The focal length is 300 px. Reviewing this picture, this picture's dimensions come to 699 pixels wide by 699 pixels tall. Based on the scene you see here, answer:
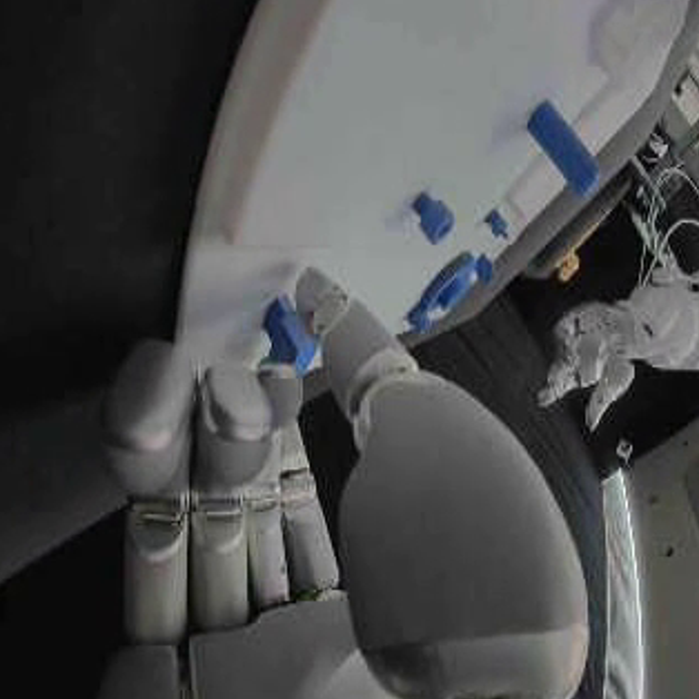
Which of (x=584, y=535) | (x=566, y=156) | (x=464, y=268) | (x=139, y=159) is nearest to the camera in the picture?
(x=139, y=159)

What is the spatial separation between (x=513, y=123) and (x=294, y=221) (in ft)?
0.343

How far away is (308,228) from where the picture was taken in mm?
92

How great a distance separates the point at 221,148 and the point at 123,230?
33 millimetres

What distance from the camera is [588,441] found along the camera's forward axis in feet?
6.959

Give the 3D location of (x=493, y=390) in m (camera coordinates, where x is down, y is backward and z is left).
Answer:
(0.146, -1.420, -0.733)

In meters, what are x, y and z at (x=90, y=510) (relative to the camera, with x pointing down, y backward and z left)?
(0.077, -0.139, 0.174)

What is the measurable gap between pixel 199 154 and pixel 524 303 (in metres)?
3.007

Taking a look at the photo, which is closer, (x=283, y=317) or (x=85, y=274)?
(x=85, y=274)

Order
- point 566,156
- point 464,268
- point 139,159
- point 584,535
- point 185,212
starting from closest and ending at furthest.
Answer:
point 139,159 → point 185,212 → point 566,156 → point 464,268 → point 584,535

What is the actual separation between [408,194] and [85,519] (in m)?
0.249

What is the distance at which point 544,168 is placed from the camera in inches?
7.50

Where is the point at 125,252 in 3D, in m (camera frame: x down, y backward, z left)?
(-0.026, -0.073, 0.065)

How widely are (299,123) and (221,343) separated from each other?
0.090 meters

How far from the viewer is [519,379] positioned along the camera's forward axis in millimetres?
1730

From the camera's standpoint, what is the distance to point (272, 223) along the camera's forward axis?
80 mm

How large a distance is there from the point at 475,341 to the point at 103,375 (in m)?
1.663

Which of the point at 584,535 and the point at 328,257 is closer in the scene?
the point at 328,257

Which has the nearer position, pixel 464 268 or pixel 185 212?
pixel 185 212

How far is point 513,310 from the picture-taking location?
2387 millimetres

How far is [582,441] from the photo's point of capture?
2040 mm

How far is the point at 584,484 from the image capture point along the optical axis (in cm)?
167.7

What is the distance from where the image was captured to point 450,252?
233 mm
